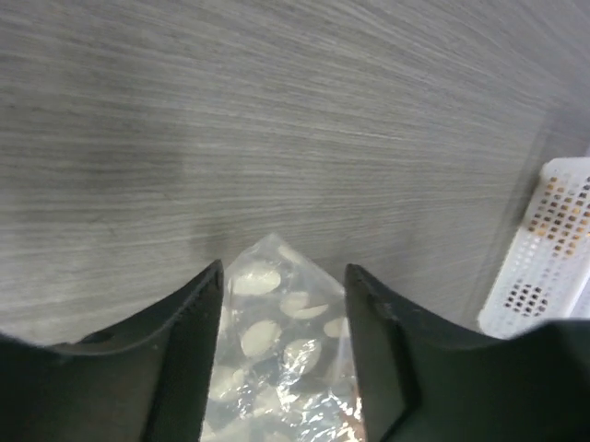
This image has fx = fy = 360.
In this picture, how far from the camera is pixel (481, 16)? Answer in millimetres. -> 291 millimetres
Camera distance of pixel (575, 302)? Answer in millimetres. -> 451 millimetres
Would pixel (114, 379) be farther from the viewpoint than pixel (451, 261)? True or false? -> false
